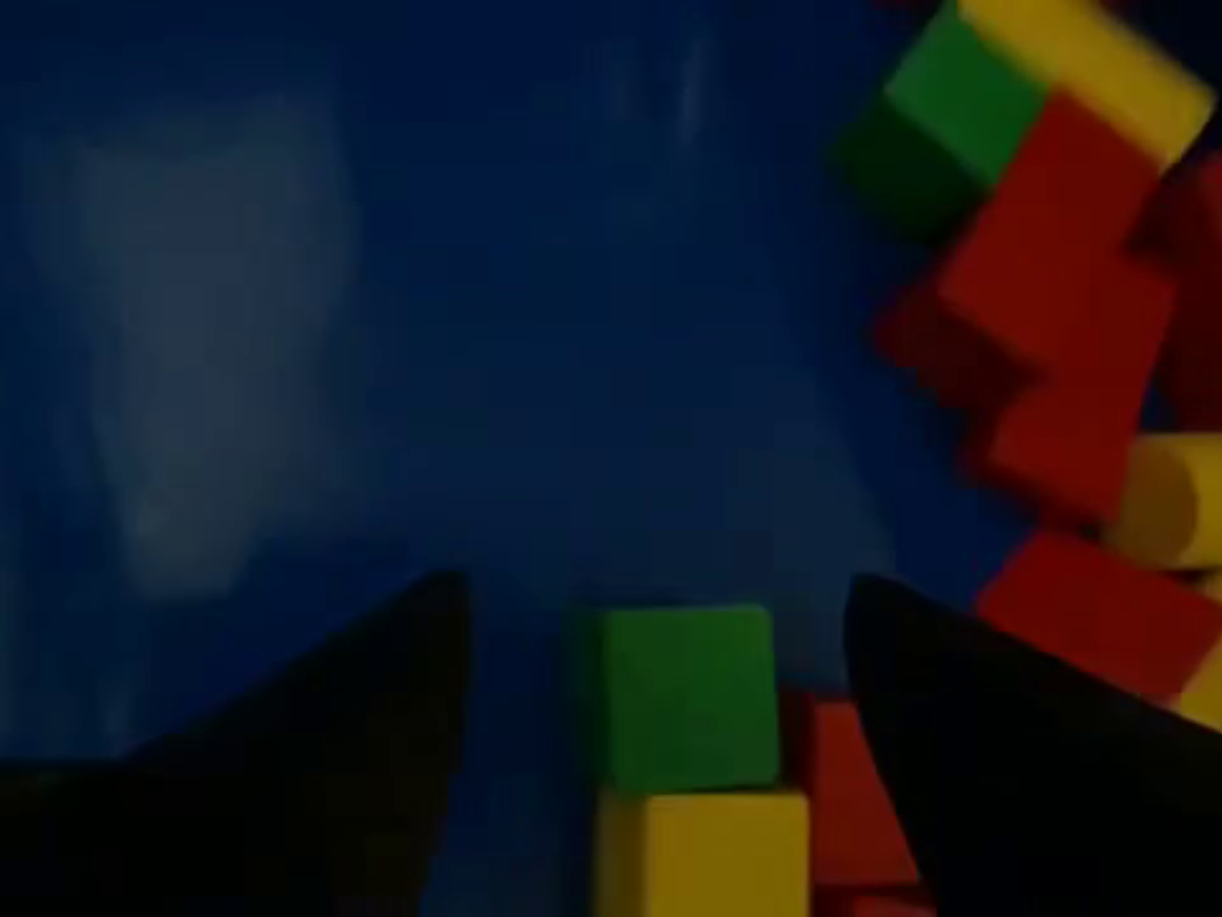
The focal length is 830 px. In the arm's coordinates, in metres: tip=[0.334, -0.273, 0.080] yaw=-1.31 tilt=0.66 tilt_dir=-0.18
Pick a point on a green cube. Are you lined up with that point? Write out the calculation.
Green cube: pixel (688, 694)
Going straight down, the gripper lands at: (599, 609)
Offset right in the image ~ 0.012 m
Offset up in the image ~ -0.013 m
Image right, in the arm's axes = (cos(yaw), sin(yaw)) = (cos(-1.31), sin(-1.31)) = (0.258, -0.966)
Image up, in the arm's axes = (-sin(yaw), cos(yaw)) = (0.966, 0.258)
Move = offset right * image right + offset up * image up = 0.012 * (0.258, -0.966) + (-0.013) * (0.966, 0.258) = (-0.009, -0.015) m
Goal = tip + move = (0.334, -0.273) + (-0.009, -0.015) = (0.325, -0.288) m
Distance to move = sqrt((-0.009)**2 + (-0.015)**2) = 0.017 m
Lined up (within 0.02 m)? 0.017 < 0.02, so yes
